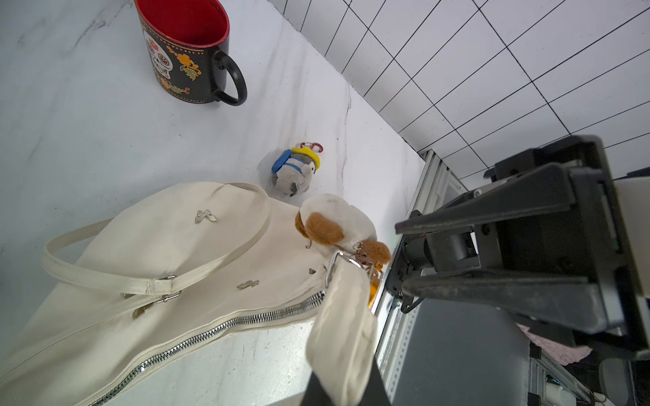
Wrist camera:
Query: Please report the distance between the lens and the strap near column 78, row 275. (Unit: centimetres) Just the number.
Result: 23.9
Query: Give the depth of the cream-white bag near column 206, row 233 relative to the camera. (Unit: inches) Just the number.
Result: 12.3
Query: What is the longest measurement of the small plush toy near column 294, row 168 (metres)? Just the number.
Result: 0.091
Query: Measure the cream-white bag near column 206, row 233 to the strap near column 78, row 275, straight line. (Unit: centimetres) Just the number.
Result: 12.3
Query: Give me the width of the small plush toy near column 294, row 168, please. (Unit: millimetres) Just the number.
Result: 63
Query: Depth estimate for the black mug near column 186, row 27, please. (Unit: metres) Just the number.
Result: 0.319
